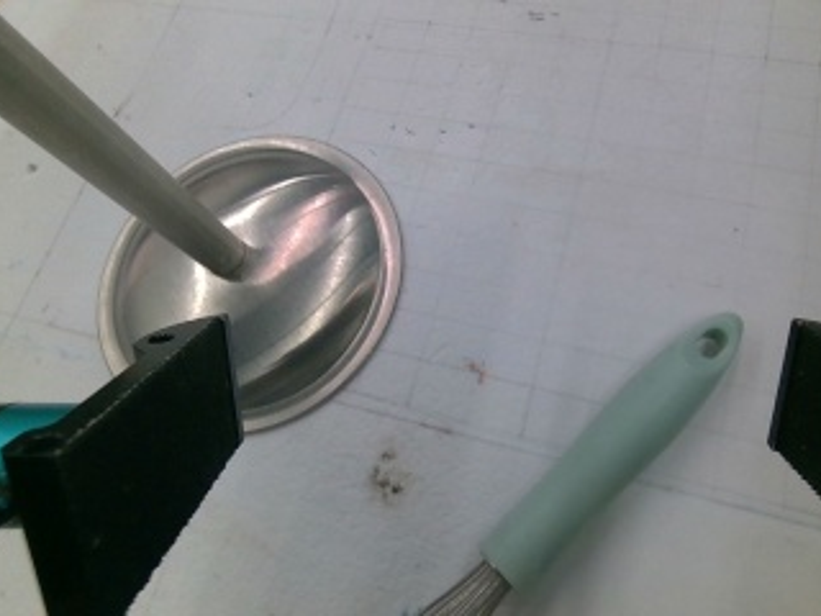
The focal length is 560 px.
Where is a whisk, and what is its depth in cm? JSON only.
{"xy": [604, 450], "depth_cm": 19.0}
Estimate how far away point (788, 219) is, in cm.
23.2
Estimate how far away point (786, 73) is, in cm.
25.6
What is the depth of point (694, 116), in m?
0.26
